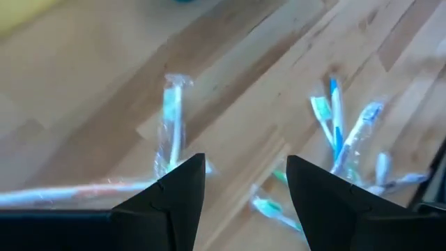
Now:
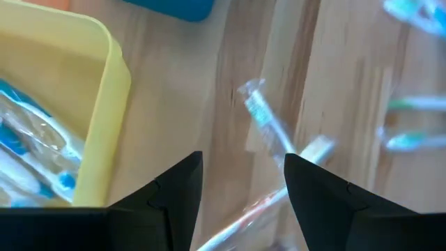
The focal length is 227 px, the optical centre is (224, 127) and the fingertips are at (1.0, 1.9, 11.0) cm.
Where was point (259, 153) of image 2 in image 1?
[146, 141]
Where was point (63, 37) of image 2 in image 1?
out of view
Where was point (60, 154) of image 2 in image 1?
out of view
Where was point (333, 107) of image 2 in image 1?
[233, 146]
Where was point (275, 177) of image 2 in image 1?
[145, 170]
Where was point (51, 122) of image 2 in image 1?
out of view
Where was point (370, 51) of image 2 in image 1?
[285, 123]
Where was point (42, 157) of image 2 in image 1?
out of view
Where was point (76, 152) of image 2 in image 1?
out of view
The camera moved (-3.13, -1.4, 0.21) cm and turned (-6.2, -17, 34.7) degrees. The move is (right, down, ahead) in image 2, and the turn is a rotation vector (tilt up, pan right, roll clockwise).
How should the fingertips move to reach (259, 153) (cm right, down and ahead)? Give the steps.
In image 1: (146, 141)
Lens distortion: small
Without the rotation = (146, 141) rotated by (6.2, 17, -34.7) degrees = (226, 138)
Shift in x = 226 − 259 = -33 px
Pixels from centre = 226 − 224 = 2 px
Depth = (focal length × move right − pixels from centre × move ahead) ÷ shift = (227 × (-3.13) − 2 × 0.21) ÷ (-33) = (-710.51 − 0.42) ÷ (-33) = -710.93 ÷ (-33) = 21.5 cm
Right of the camera = (x − centre x) × depth ÷ focal length = (259 − 224) × 21.5 ÷ 227 = 3.3 cm
Down from the camera = (y − centre y) × depth ÷ focal length = (153 − 127) × 21.5 ÷ 227 = 2.5 cm
From the fingertips = (right, down, depth) − fingertips = (3.3, 2.5, 21.5) − (1.0, 1.9, 11.0) = (2.3, 0.6, 10.5) cm
Would the fingertips close on that exact spot? no
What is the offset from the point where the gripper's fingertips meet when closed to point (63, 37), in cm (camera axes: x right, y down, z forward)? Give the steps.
In image 1: out of view, so can't triangulate
Depth by eye ≈ 17.7 cm
Right of the camera ≈ -12.7 cm
Down from the camera ≈ -7.1 cm
From the fingertips = (right, down, depth) − fingertips = (-12.7, -7.1, 17.7) − (1.0, 1.9, 11.0) = (-13.7, -9.0, 6.7) cm
Would the fingertips close on that exact spot? no
